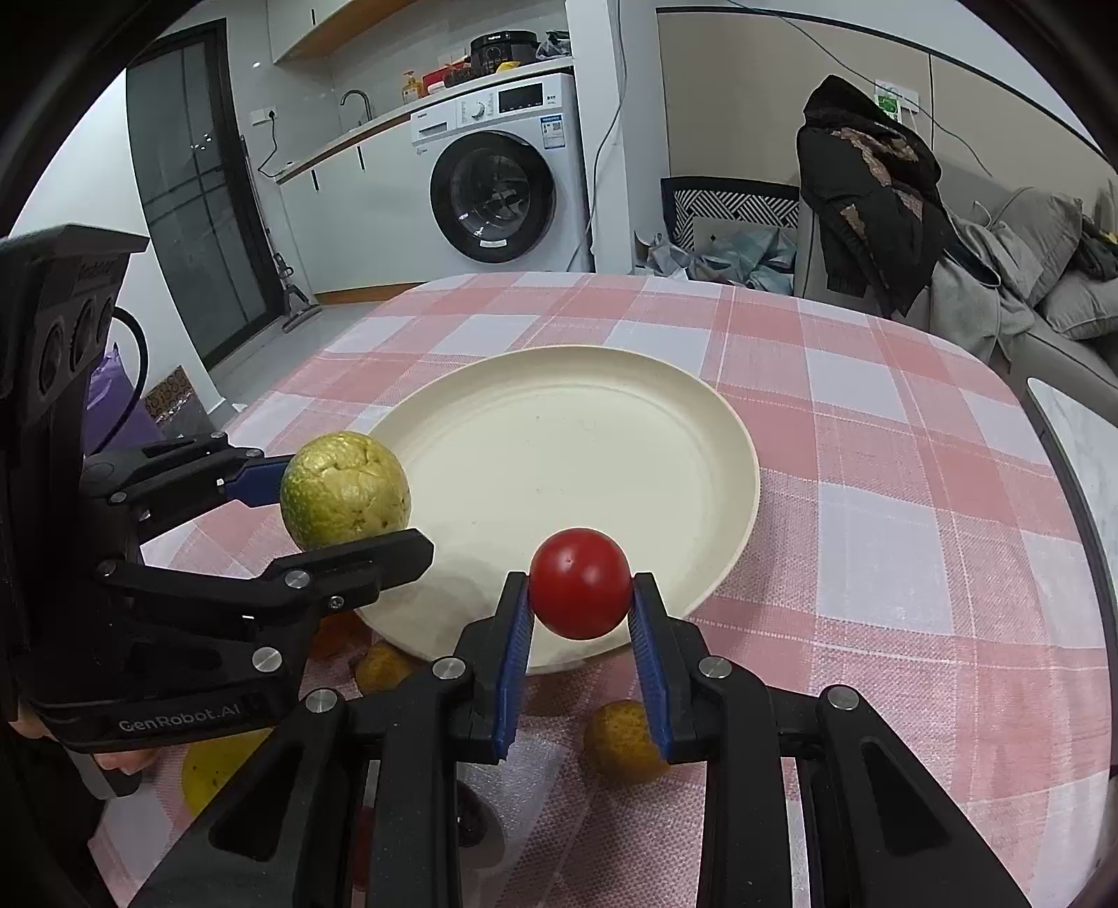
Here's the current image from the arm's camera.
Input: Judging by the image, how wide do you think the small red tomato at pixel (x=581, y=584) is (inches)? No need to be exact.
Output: about 1 in
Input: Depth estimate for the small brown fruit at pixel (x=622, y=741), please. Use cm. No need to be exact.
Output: about 10 cm
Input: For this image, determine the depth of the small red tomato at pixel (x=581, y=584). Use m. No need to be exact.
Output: about 0.10 m
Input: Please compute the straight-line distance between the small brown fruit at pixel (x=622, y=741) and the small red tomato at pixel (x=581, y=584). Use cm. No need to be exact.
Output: about 5 cm
